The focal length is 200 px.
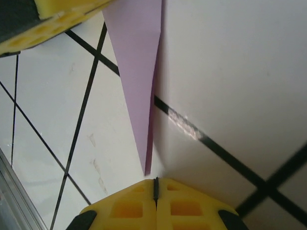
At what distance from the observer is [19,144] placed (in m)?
0.21

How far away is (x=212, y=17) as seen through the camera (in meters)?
0.07

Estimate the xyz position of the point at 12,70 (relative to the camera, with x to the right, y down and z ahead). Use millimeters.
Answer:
(-135, -43, 184)

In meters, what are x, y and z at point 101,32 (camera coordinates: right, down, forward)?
(-0.028, -0.044, 0.103)

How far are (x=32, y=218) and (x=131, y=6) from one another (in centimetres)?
26.2

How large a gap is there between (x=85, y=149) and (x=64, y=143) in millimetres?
28

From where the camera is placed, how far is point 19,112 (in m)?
0.20

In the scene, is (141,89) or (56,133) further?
(56,133)

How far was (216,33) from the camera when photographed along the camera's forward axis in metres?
0.07

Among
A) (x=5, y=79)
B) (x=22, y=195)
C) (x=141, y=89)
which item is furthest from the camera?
(x=22, y=195)

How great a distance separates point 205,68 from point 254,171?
0.04 m

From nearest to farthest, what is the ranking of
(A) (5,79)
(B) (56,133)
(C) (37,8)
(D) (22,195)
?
(C) (37,8)
(B) (56,133)
(A) (5,79)
(D) (22,195)

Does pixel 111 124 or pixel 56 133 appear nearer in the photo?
pixel 111 124

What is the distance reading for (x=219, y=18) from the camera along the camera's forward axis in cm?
6.7

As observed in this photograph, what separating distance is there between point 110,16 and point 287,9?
0.07 meters

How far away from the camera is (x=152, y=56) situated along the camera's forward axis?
0.09 metres

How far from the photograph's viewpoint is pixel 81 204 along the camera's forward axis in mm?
150

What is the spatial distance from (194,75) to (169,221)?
52mm

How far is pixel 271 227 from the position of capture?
6.8 centimetres

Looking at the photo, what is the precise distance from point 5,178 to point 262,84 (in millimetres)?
338

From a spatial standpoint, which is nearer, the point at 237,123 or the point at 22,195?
the point at 237,123

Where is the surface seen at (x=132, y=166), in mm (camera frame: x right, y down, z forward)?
(-12, 29, 106)

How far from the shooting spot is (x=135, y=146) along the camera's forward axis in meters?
0.10
